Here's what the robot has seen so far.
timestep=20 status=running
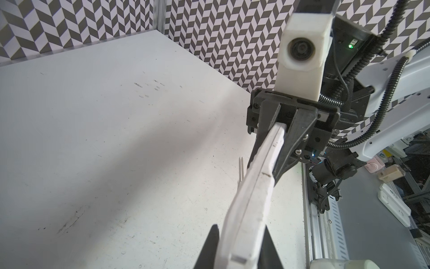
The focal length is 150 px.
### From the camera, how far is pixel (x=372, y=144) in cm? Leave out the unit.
36.7

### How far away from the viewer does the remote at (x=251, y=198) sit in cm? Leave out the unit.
7.1

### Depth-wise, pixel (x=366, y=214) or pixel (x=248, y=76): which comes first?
pixel (x=366, y=214)

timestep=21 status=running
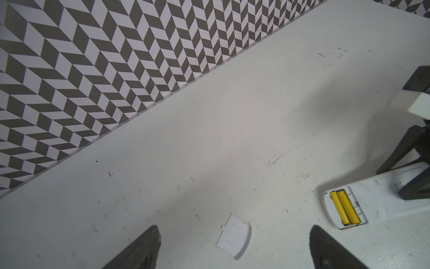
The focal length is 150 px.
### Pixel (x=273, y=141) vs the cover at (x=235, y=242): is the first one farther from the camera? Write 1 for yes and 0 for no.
1

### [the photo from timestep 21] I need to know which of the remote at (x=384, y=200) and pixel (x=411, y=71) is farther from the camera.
pixel (x=411, y=71)

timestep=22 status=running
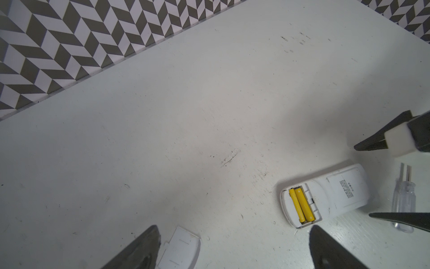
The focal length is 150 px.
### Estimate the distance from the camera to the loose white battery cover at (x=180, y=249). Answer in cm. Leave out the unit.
19.6

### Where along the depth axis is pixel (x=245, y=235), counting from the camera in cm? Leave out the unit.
20.7

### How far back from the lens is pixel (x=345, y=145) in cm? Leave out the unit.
26.9

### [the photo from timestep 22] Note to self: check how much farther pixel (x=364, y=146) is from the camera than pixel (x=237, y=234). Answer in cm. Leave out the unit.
3.1

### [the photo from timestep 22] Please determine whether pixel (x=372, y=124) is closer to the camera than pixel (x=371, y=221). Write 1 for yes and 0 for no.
0

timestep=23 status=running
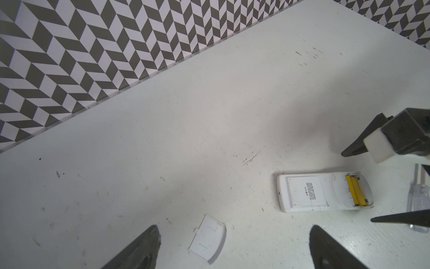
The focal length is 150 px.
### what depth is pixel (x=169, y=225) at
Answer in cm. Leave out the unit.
22.7

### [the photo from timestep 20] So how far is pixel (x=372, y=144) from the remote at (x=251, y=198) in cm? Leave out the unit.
44.6

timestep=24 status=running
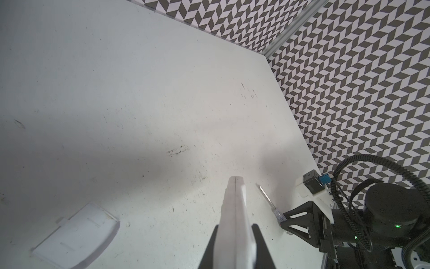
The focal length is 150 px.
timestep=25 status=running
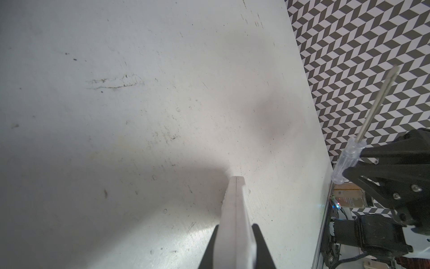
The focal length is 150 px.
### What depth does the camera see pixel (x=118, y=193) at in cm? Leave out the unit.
11.5

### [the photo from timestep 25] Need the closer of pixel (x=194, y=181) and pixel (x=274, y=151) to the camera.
pixel (x=194, y=181)

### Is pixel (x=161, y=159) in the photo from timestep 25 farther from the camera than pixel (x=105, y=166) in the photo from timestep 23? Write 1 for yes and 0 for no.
0

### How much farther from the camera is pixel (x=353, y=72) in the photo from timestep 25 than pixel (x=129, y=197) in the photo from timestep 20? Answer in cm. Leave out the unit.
27.9

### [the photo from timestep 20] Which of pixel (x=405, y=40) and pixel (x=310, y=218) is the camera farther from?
pixel (x=405, y=40)

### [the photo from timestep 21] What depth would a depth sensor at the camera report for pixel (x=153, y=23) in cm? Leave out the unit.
30.1

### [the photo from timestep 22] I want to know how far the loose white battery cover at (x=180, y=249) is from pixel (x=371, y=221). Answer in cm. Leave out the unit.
27.7

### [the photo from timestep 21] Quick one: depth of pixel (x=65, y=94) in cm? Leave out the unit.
29.2

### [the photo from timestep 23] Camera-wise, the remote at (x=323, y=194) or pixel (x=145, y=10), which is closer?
remote at (x=323, y=194)

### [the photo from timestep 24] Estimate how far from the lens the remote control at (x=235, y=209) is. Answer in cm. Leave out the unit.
8.2

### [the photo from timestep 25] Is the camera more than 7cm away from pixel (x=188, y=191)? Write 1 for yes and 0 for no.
1

